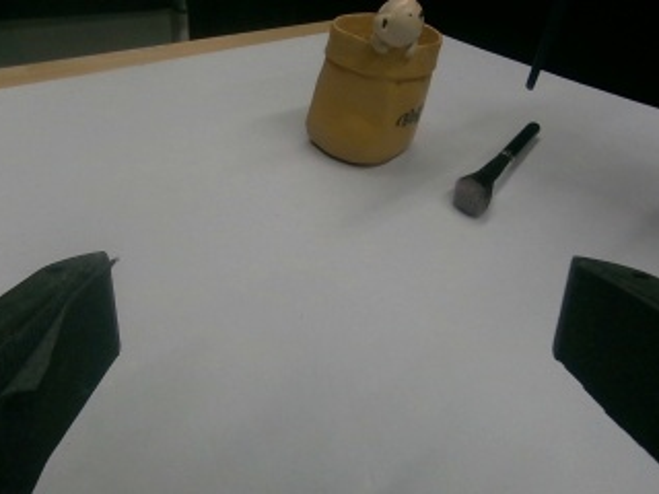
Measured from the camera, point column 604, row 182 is 0.347 m away.
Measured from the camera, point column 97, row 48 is 1.523 m away.
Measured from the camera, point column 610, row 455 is 0.177 m away.
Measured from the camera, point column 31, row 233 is 0.212 m away.
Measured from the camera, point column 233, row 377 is 0.172 m away.
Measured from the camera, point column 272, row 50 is 0.473 m away.
